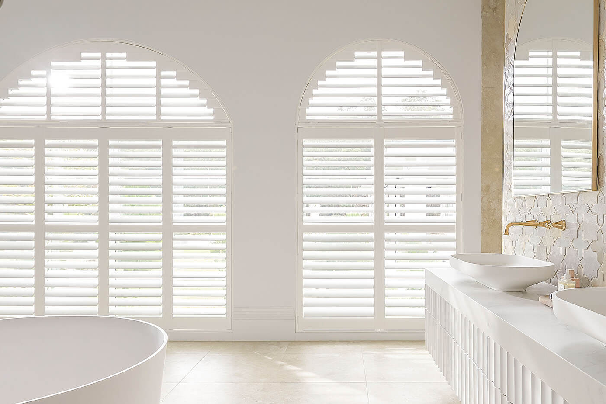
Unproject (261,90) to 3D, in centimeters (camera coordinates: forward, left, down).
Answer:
(326, 33, -87)

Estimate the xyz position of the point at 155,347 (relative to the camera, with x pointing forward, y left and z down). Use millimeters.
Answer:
(1213, 427, 423)

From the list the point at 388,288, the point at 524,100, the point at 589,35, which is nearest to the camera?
the point at 589,35

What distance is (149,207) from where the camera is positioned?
329 centimetres

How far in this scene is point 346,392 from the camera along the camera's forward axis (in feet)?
7.88

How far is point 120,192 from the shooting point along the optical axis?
3238 millimetres

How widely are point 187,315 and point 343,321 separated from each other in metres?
1.22

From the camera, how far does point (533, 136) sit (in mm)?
2283

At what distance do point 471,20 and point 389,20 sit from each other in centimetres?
62

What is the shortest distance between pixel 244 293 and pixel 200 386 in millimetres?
854

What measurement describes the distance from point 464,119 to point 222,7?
2062mm

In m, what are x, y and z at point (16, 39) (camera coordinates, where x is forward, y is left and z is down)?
(3.28, 2.25, -1.27)

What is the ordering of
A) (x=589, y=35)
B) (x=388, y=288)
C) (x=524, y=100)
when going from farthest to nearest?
1. (x=388, y=288)
2. (x=524, y=100)
3. (x=589, y=35)

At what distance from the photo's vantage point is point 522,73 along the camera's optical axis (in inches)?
94.7

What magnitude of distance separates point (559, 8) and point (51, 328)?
2.54m

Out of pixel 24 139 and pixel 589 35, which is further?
pixel 24 139

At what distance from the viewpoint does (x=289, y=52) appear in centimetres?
325

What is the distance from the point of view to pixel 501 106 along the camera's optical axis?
3.20 metres

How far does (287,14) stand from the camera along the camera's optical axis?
3238 millimetres

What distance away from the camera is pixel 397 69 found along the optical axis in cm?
321

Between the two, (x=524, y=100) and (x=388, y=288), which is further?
(x=388, y=288)

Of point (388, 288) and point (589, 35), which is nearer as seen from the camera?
point (589, 35)

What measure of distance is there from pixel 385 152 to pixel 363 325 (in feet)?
4.38
